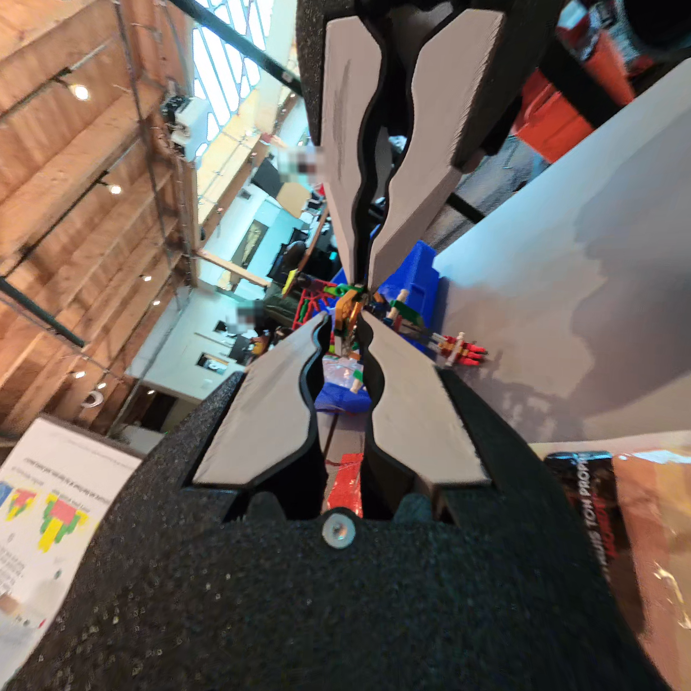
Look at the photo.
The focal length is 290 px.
the surface at <576, 578> vs the grey table located at <560, 299> farther: the grey table located at <560, 299>
the surface at <184, 155> vs the surface at <608, 189> farther: the surface at <184, 155>
the surface at <25, 407> vs the surface at <236, 375> farther: the surface at <25, 407>
